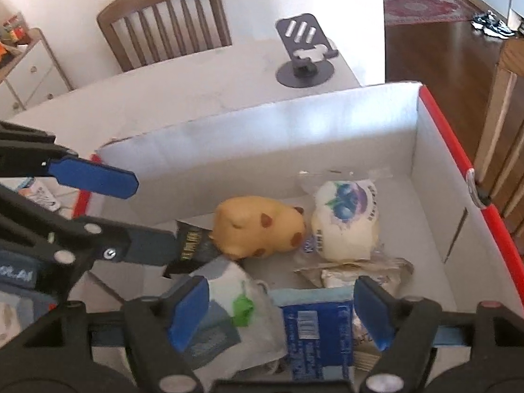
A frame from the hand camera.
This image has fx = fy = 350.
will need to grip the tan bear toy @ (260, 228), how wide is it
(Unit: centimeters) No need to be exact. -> 5 centimeters
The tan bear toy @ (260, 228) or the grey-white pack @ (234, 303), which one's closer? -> The grey-white pack
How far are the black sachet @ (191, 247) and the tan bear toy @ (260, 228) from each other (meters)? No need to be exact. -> 0.07 meters
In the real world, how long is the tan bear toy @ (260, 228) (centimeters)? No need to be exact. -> 7 centimeters
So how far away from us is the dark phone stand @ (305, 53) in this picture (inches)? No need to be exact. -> 16 inches
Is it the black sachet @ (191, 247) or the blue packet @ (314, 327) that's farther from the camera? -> The black sachet
